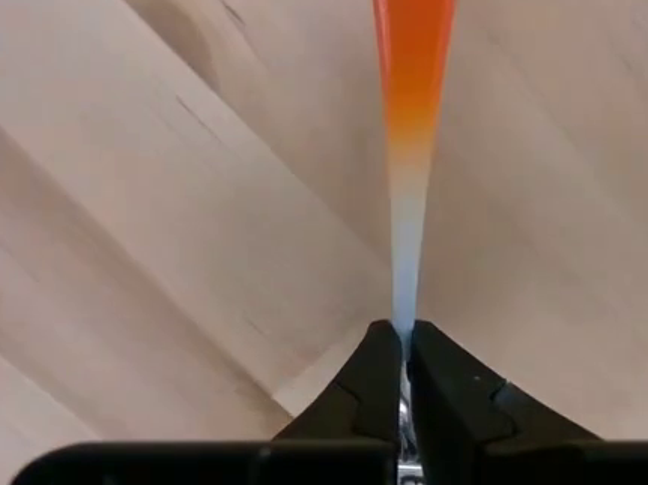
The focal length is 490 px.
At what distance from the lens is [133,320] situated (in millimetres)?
124

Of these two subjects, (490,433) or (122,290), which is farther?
(122,290)

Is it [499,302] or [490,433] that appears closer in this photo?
[490,433]

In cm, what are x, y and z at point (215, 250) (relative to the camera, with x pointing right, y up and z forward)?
(-2.5, -0.2, 11.5)

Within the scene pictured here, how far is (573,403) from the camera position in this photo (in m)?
0.11

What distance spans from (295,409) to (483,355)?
49 millimetres

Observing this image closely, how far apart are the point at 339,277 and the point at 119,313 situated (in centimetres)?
5.6

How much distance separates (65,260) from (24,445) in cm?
5.9

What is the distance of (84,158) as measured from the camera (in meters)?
0.11

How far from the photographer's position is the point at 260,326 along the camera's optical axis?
0.12 metres

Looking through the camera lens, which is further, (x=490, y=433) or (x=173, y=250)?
(x=173, y=250)

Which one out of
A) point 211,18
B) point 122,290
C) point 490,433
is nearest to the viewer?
point 490,433

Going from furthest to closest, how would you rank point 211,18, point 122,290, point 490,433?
point 122,290 > point 211,18 > point 490,433

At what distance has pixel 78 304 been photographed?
0.410 ft

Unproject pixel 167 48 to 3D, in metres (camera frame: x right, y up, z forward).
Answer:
(-0.032, 0.040, 0.104)

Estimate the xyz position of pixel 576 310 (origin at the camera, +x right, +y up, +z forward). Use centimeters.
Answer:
(5.7, -1.5, 10.5)

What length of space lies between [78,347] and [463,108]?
0.362 ft

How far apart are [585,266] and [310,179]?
63 millimetres

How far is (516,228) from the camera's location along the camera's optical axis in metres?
0.10

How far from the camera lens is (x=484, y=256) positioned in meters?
0.10

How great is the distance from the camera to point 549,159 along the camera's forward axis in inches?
3.83

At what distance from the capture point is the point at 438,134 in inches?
3.93
